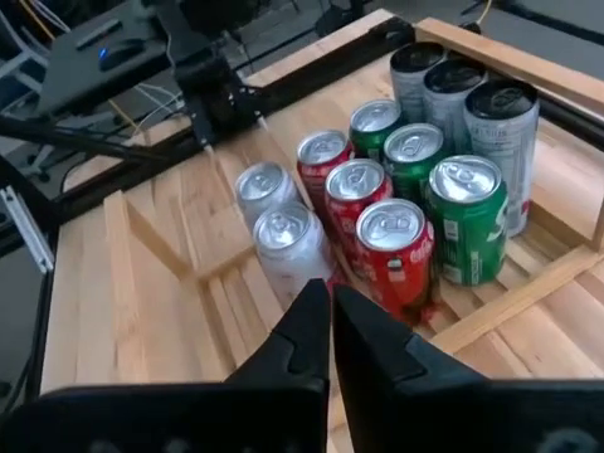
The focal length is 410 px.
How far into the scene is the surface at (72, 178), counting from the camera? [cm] Estimated at 81.5 centimetres.
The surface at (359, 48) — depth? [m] Roughly 0.771 metres from the viewpoint.
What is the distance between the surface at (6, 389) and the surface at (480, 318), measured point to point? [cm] The distance is about 192.8 centimetres.
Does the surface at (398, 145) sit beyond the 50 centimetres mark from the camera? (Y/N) N.
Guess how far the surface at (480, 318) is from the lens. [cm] Close to 36.7 centimetres.
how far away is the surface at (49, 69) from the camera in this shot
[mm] About 1186 millimetres.
